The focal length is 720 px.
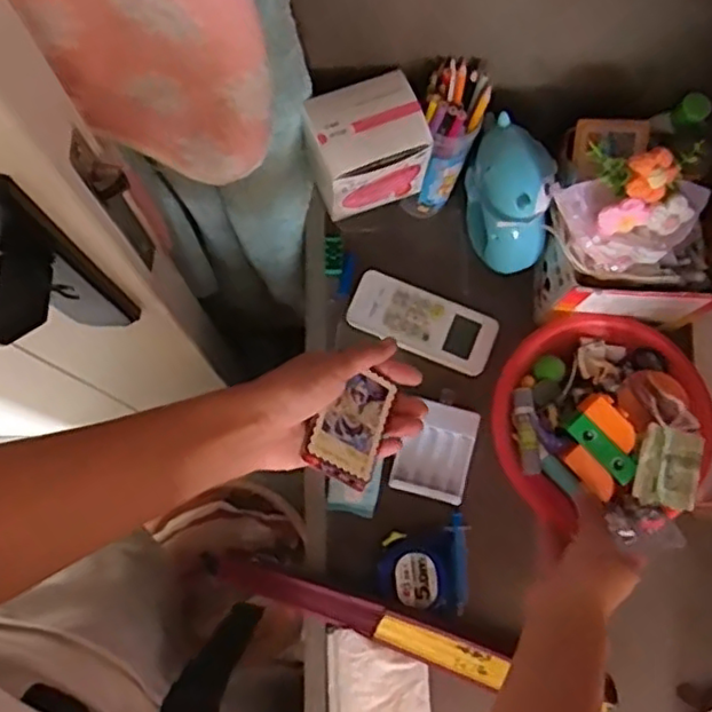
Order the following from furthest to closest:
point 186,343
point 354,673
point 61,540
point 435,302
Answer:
point 186,343 > point 435,302 > point 354,673 > point 61,540

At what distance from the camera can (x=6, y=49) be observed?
0.986 ft

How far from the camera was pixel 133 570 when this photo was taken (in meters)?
0.623

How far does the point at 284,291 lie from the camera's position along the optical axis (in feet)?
2.464

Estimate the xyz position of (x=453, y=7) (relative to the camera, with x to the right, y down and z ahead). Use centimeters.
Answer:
(6.5, -23.2, 48.2)

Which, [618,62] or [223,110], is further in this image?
[618,62]

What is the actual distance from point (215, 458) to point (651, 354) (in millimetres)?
380

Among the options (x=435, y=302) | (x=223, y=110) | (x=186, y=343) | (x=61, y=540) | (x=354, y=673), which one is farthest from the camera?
(x=186, y=343)

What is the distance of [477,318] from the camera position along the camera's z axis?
0.634m

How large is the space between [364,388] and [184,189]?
0.711 ft

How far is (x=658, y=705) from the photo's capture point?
1.927ft

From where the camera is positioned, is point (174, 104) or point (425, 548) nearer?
point (174, 104)

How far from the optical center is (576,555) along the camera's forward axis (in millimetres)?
500

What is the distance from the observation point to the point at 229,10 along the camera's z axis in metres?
0.352

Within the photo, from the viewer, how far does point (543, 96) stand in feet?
1.860

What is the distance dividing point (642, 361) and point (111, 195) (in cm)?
44.2

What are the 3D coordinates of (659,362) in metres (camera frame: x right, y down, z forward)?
(0.252, 0.005, 0.600)

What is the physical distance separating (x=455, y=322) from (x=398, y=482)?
147 mm

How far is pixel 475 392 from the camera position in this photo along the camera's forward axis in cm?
63.5

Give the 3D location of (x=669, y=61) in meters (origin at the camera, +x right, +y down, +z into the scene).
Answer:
(0.229, -0.216, 0.529)

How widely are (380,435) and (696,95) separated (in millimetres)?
360

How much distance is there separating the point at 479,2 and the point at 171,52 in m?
0.215

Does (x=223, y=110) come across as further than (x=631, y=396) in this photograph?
No
